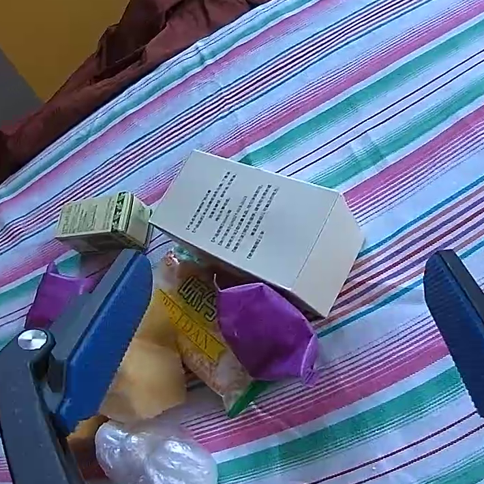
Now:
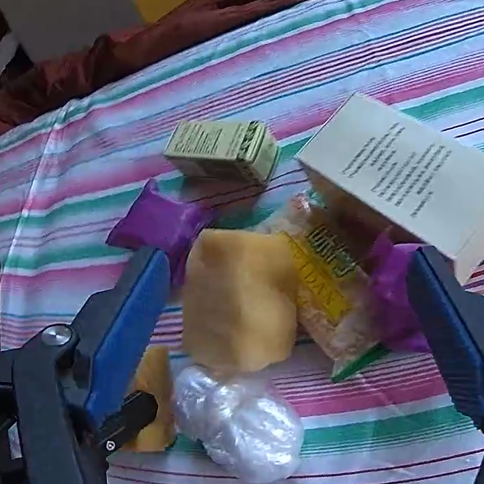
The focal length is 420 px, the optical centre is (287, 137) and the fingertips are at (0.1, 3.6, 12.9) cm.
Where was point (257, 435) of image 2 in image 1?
[170, 474]
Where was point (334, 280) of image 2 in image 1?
[207, 325]
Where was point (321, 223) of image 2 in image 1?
[189, 275]
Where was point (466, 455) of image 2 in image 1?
[369, 463]
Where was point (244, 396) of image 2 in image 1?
[152, 441]
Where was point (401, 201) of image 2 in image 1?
[237, 245]
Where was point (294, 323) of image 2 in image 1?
[182, 370]
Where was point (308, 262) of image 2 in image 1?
[183, 314]
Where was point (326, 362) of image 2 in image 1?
[218, 400]
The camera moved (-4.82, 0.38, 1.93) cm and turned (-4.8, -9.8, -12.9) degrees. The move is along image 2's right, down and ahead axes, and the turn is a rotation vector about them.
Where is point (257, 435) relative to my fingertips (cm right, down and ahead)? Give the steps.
Same point in image 1: (170, 474)
Lens distortion: too large to triangulate
Estimated depth: about 14.8 cm
Right of the camera: about -1.3 cm
Down from the camera: about 12.9 cm
Offset = (right, down, depth) - fingertips = (-1.3, 12.9, 14.8) - (0.1, 3.6, 12.9) = (-1.4, 9.3, 1.9) cm
Is that point where the fingertips would close? no
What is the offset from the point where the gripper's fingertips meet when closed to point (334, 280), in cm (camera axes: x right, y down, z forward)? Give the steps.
Same point in image 1: (207, 325)
Lens distortion: too large to triangulate
Estimated depth: about 19.4 cm
Right of the camera: about 2.3 cm
Down from the camera: about 6.9 cm
Offset = (right, down, depth) - fingertips = (2.3, 6.9, 19.4) - (0.1, 3.6, 12.9) = (2.2, 3.3, 6.5) cm
Is that point where the fingertips would close? no
